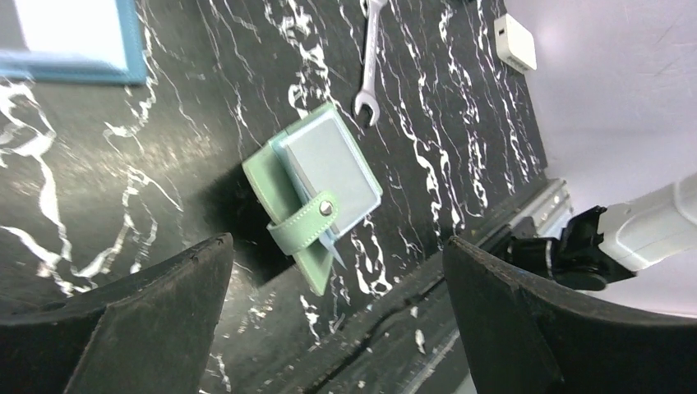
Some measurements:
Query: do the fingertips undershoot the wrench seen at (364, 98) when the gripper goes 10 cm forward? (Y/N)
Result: Y
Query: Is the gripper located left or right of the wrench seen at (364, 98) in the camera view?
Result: left
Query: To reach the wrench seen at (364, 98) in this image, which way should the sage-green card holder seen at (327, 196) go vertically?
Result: up
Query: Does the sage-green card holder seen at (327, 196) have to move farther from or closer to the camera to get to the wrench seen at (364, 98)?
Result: farther
